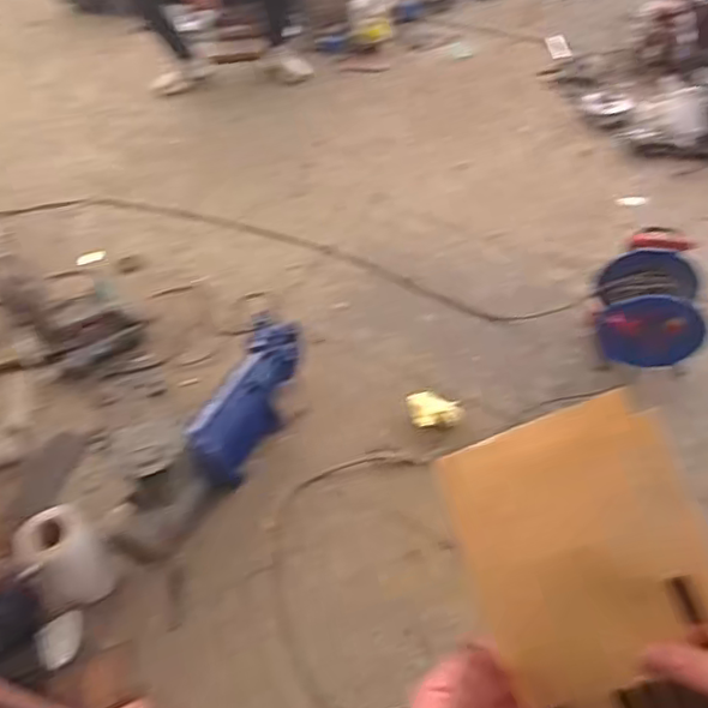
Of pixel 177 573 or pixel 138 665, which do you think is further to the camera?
pixel 177 573

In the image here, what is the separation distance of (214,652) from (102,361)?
3.182ft

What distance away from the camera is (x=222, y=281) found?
2338 mm

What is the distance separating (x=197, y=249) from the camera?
245.4cm

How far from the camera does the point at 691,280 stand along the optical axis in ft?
5.85

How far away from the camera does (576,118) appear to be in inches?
101.88

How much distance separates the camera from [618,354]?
1.82 metres

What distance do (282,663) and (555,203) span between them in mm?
1765

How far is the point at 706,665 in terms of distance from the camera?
0.42 meters

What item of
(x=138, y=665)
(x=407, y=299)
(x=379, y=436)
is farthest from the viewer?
(x=407, y=299)

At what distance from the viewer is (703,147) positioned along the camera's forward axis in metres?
2.41

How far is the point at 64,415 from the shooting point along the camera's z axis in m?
2.06

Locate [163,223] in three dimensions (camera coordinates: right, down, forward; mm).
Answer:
(-674, -474, 2553)

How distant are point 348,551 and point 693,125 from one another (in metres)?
1.95

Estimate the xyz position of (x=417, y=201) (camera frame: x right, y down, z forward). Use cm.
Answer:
(25.0, -60.3, 267.5)

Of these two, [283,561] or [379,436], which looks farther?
[379,436]

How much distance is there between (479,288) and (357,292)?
1.301 ft

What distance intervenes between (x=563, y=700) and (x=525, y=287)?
5.827 feet

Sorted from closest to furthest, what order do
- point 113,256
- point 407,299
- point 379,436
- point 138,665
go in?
point 138,665, point 379,436, point 407,299, point 113,256

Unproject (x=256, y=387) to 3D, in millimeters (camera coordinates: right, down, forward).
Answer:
(-255, 83, 1901)

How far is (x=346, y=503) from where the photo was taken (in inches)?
70.34

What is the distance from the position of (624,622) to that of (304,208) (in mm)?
2387
